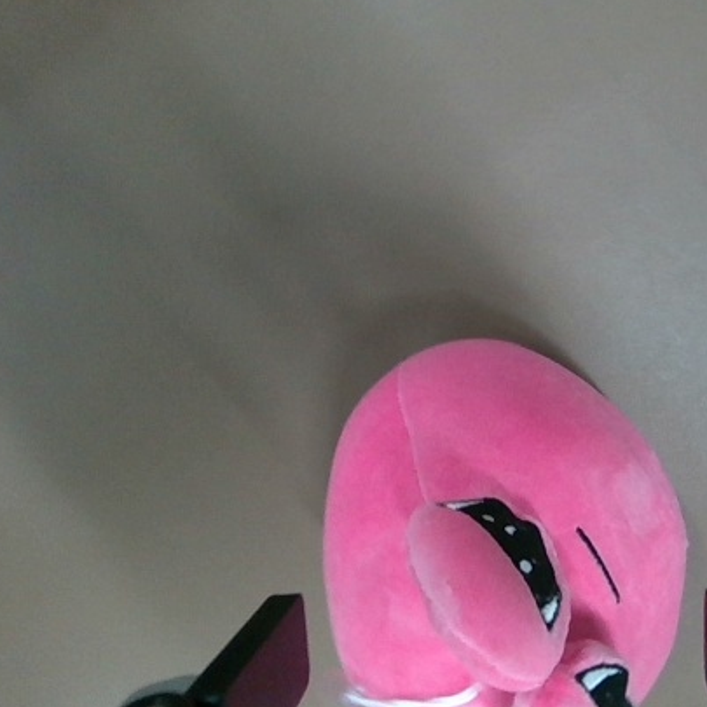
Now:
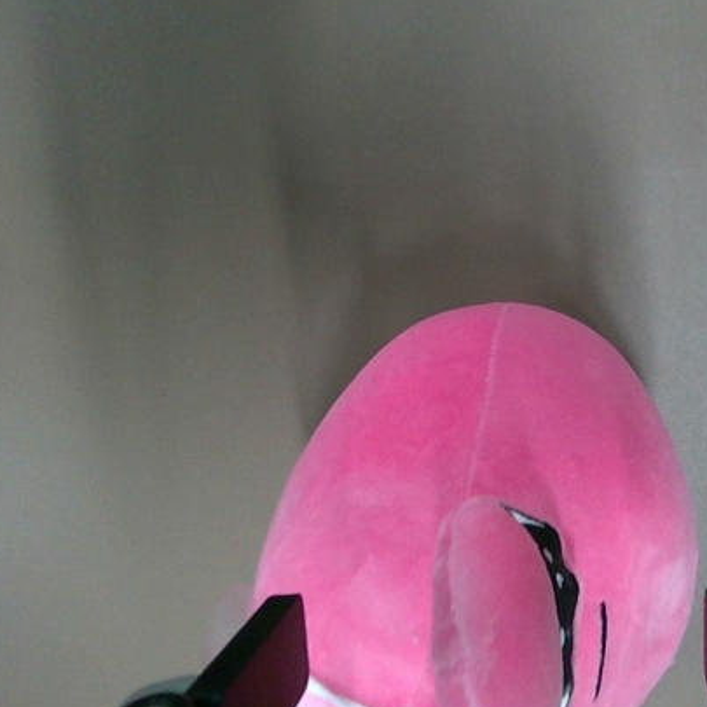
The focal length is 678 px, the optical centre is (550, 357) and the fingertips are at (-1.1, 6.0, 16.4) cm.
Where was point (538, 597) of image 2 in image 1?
[476, 547]
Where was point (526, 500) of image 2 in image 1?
[472, 490]
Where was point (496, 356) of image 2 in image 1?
[405, 404]
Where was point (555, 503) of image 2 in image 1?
[496, 480]
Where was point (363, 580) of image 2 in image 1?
[395, 612]
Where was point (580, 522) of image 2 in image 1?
[523, 483]
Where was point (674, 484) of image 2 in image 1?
[590, 414]
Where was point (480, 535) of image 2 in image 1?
[421, 530]
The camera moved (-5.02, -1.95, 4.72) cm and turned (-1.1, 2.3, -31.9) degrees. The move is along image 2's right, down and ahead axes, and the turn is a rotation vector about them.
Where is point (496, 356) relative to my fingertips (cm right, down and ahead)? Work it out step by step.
Same point in image 1: (405, 404)
Lens distortion: small
With the camera's turn undone = (405, 404) rotated by (1.1, -2.3, 31.9) degrees = (378, 300)
Disparity in x = 378 - 496 = -118 px
Pixels from centre = 378 - 550 = -172 px
Depth = (focal length * move right - pixels from centre * move ahead) / disparity = (678 * (-5.02) - (-172) * 4.72) / (-118) = (-3403.56 - (-811.84)) / (-118) = -2591.72 / (-118) = 22.0 cm
Right of the camera = (x - centre x) * depth / focal length = (496 - 550) * 22.0 / 678 = -1.8 cm
Down from the camera = (y - centre y) * depth / focal length = (356 - 357) * 22.0 / 678 = 0.0 cm
Offset = (right, down, depth) - fingertips = (-1.8, 0.0, 22.0) - (-1.1, 6.0, 16.4) = (-0.7, -6.0, 5.6) cm
Between the fingers? no
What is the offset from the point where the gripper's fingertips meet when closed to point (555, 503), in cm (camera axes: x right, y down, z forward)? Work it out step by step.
Same point in image 1: (496, 480)
Lens distortion: small
With the camera's turn undone = (496, 480) rotated by (1.1, -2.3, 31.9) degrees = (416, 413)
Disparity in x = 416 - 555 = -139 px
Pixels from centre = 416 - 550 = -134 px
Depth = (focal length * move right - pixels from centre * move ahead) / disparity = (678 * (-5.02) - (-134) * 4.72) / (-139) = (-3403.56 - (-632.48)) / (-139) = -2771.08 / (-139) = 19.9 cm
Right of the camera = (x - centre x) * depth / focal length = (555 - 550) * 19.9 / 678 = 0.1 cm
Down from the camera = (y - centre y) * depth / focal length = (503 - 357) * 19.9 / 678 = 4.3 cm
Offset = (right, down, depth) - fingertips = (0.1, 4.3, 19.9) - (-1.1, 6.0, 16.4) = (1.2, -1.7, 3.5) cm
Between the fingers? no
